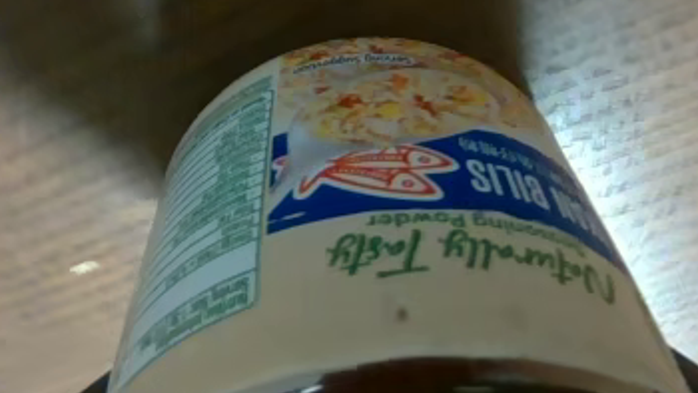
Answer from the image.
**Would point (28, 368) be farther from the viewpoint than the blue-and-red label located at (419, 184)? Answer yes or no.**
Yes

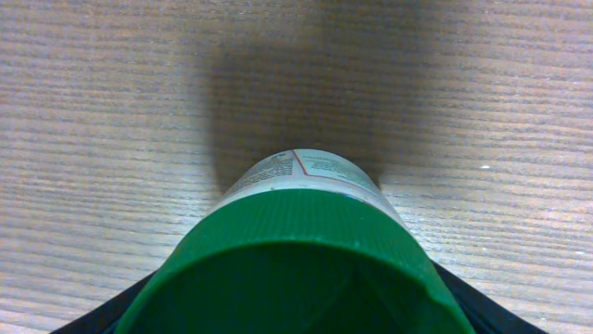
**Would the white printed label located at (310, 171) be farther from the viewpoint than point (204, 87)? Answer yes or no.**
No

